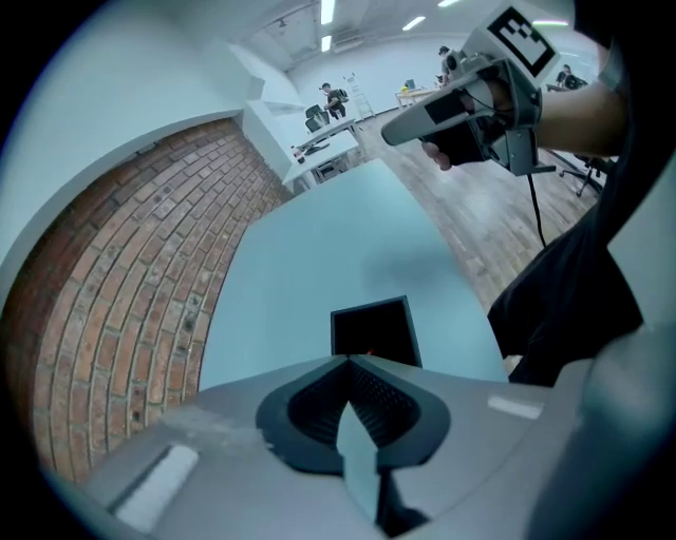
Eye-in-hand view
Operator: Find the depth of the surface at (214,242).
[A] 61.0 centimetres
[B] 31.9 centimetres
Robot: A
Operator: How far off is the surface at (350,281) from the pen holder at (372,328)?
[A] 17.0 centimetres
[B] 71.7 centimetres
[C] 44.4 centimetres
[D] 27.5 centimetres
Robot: A
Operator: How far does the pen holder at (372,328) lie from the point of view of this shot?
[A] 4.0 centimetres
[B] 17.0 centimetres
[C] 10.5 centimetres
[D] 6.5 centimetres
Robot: B
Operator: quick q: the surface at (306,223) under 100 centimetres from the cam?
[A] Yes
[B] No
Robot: A
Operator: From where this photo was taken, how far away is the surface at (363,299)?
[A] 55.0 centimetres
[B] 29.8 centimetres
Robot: B
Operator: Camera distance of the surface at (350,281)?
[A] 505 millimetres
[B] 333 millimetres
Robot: B
